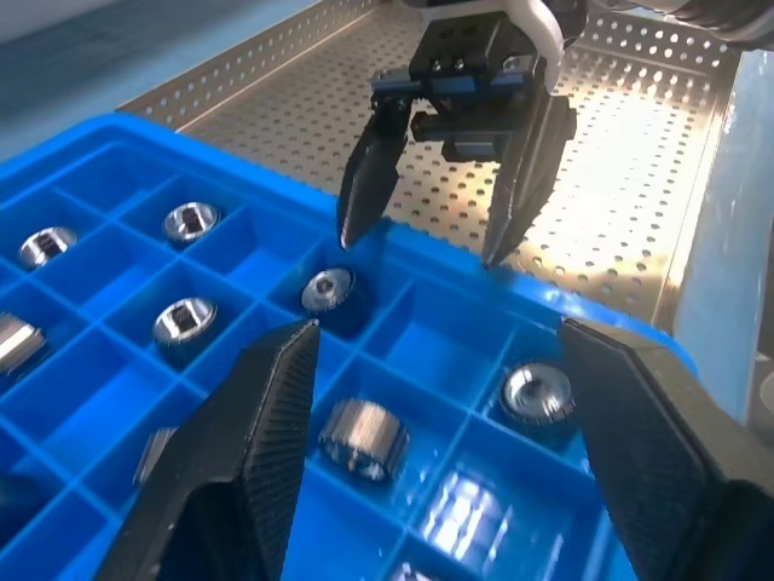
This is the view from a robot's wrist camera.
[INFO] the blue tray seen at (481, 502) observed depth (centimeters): 20
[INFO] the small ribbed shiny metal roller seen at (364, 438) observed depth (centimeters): 19
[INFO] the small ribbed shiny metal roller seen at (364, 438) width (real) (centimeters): 3
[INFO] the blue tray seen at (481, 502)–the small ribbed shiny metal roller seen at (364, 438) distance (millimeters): 57
